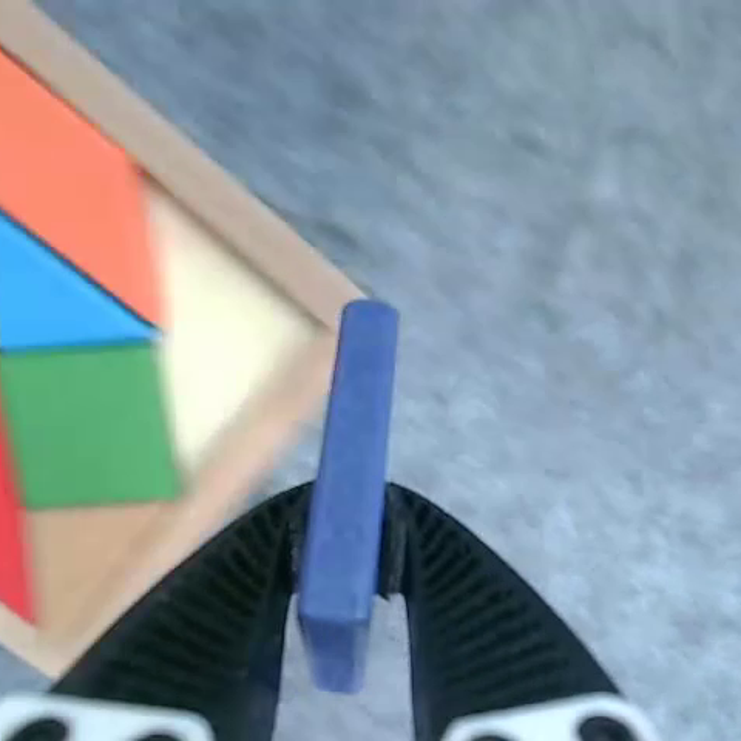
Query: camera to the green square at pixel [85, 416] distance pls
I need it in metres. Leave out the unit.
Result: 0.154
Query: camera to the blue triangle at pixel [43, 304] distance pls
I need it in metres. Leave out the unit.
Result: 0.148
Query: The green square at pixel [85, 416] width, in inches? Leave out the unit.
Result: 1.3
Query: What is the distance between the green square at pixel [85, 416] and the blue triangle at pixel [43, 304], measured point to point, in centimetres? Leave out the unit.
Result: 2.5
